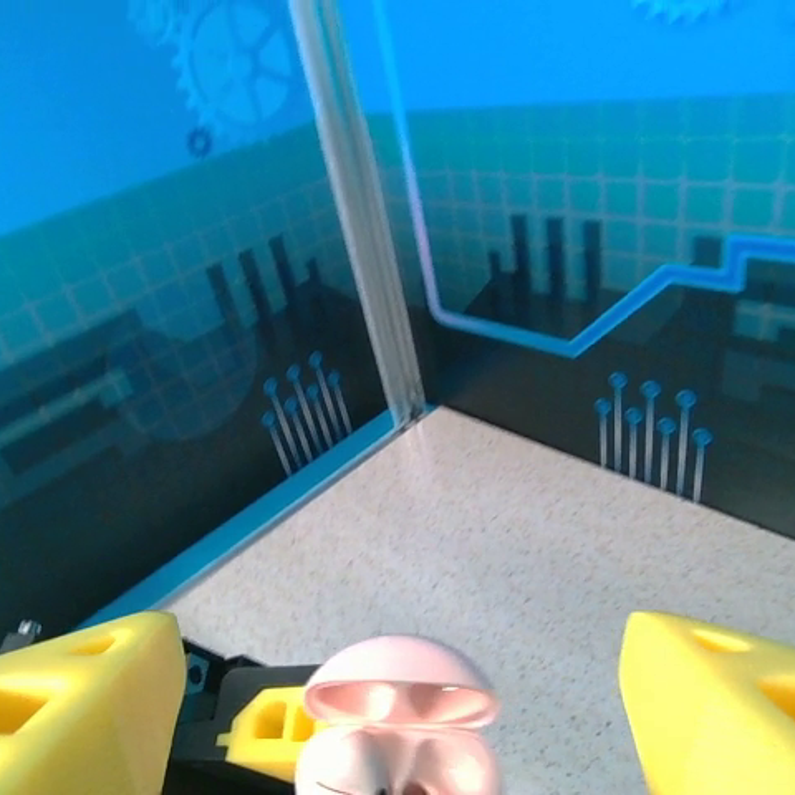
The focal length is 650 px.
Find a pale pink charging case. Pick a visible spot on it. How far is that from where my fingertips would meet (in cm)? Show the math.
Where the fingertips would meet: pixel (401, 645), depth: about 9.3 cm
Pale pink charging case: pixel (406, 703), depth: about 15.9 cm
Ahead = object depth - fingertip depth = 15.9 - 9.3 = 6.6 cm
Right of the fingertips: about 0.2 cm
Down from the fingertips: about 3.9 cm
Total distance = sqrt(ahead^2 + right^2 + down^2) = sqrt(6.6^2 + 0.2^2 + 3.9^2) = 7.7 cm
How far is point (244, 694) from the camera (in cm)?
19.2
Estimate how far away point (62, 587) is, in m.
0.710
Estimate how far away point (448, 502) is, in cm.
76.4
